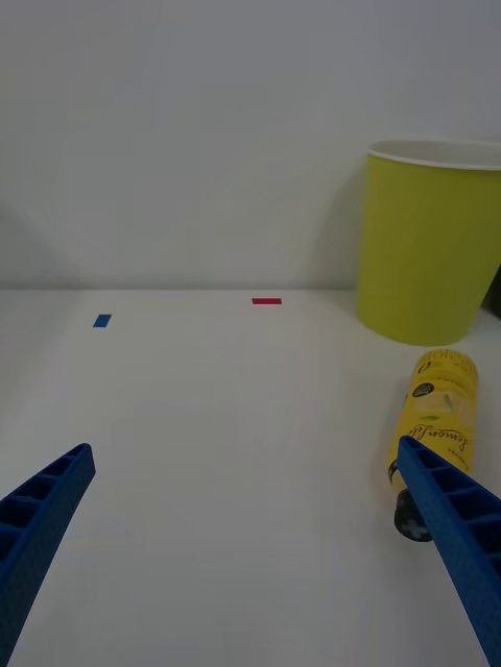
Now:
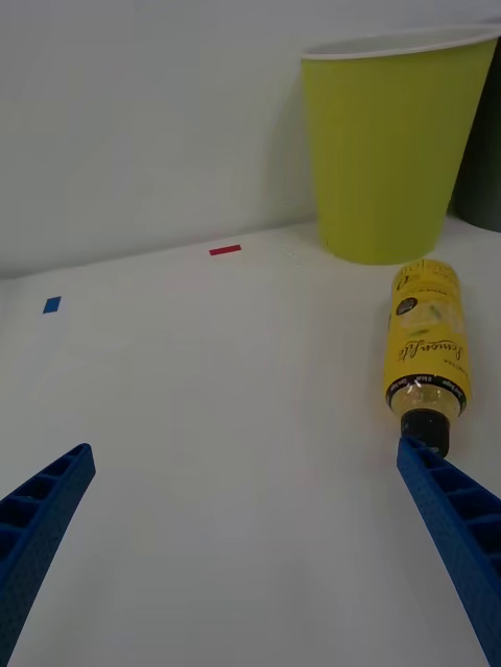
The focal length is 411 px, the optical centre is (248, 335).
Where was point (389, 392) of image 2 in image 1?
[392, 467]
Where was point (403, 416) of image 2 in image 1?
[400, 492]
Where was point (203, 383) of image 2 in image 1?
[223, 421]
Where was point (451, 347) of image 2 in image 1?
[457, 438]
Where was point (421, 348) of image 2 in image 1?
[428, 433]
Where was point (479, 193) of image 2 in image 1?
out of view
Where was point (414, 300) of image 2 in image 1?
[431, 386]
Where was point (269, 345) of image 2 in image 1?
[290, 399]
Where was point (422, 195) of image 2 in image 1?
[457, 289]
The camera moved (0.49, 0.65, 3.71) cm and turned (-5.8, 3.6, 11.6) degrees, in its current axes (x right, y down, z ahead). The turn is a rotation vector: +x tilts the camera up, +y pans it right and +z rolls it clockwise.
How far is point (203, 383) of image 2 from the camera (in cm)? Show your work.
In image 1: (223, 421)
Lens distortion: small
With the camera's turn undone = (223, 421) rotated by (5.8, -3.6, -11.6) degrees = (211, 385)
Disparity in x = 211 − 203 = 8 px, too small to triangulate
Estimated depth ≈ 38.3 cm
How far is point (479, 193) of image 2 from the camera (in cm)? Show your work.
In image 1: out of view, so can't triangulate
Estimated depth ≈ 54.8 cm
